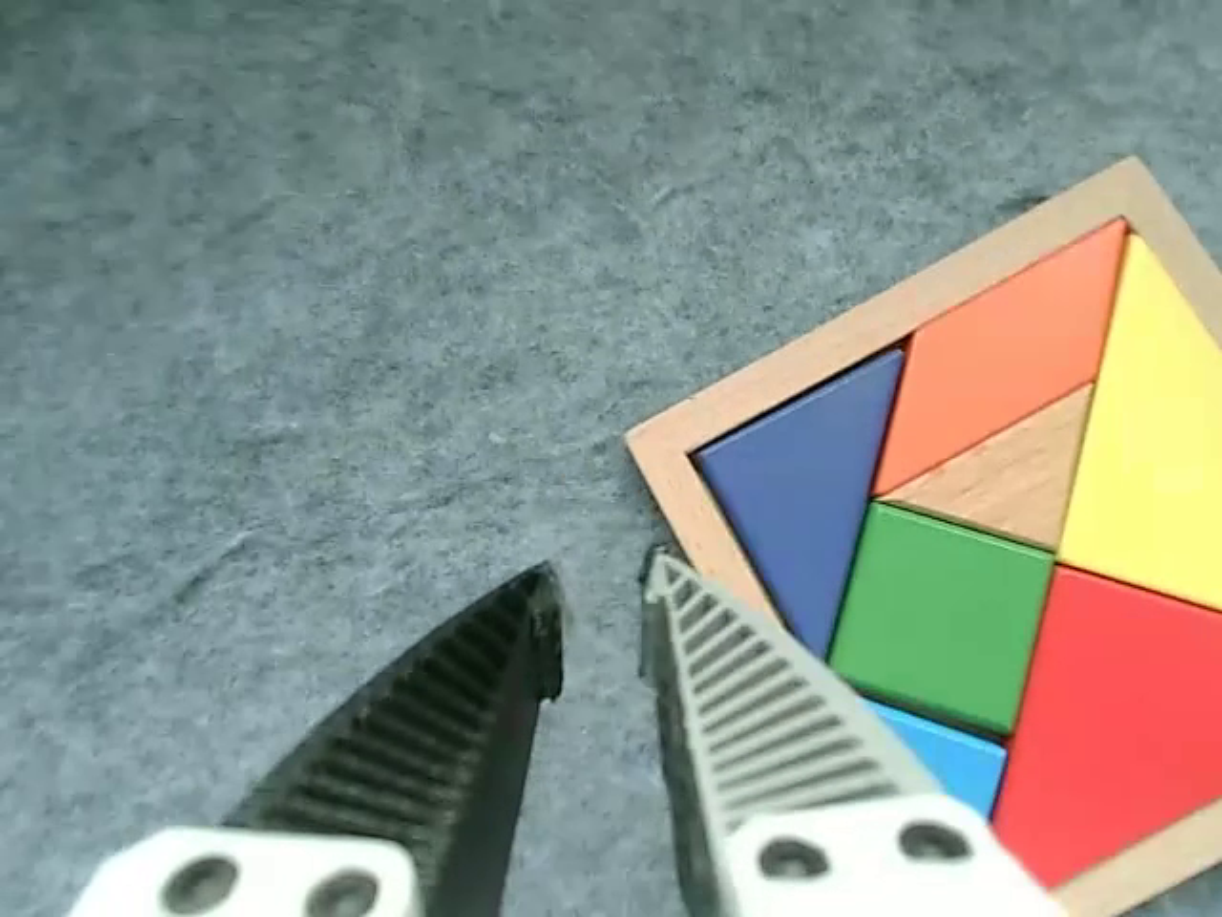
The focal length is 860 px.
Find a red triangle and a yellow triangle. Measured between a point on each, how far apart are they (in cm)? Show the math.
Red triangle: pixel (1117, 736), depth ≈ 16.0 cm
Yellow triangle: pixel (1142, 516), depth ≈ 16.6 cm
Offset across the image ≈ 4.1 cm
Depth offset = 16.6 - 16.0 = 0.6 cm
Straight-line distance = sqrt(offset across the image^2 + depth offset^2) = sqrt(4.1^2 + 0.6^2) = 4.1 cm
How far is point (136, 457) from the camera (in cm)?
19.5
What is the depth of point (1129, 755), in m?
0.160
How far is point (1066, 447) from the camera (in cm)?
16.9
